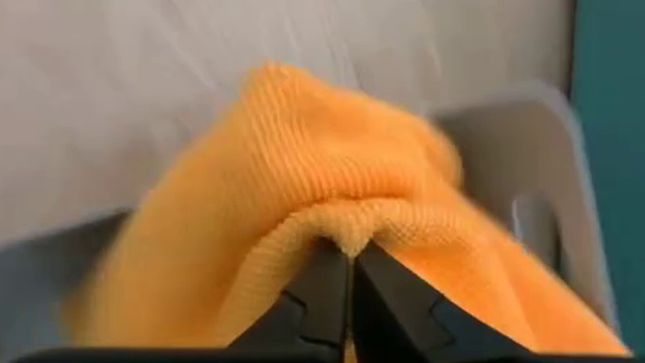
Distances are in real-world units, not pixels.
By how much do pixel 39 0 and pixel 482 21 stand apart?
0.674 feet

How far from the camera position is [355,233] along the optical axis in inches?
3.76

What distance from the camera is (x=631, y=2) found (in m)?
0.214

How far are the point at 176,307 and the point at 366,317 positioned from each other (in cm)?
6.3

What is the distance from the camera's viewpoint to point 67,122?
164mm

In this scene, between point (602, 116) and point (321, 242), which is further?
point (602, 116)

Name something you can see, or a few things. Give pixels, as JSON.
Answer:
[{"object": "grey basket", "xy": [515, 151]}, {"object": "orange towel", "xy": [320, 207]}]

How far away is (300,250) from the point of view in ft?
0.321

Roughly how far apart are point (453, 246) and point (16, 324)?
0.152 meters

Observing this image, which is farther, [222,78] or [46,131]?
[222,78]

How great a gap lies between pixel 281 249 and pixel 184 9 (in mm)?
126

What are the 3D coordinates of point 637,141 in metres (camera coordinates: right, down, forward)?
(0.142, -0.018, 0.208)

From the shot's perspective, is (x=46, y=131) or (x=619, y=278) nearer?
(x=46, y=131)

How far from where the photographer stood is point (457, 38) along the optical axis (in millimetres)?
235

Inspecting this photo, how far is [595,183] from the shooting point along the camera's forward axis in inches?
8.97

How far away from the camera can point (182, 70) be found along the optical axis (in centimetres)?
18.0

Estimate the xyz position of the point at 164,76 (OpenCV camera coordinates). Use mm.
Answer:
(-63, -42, 177)

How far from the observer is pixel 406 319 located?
6.8 centimetres
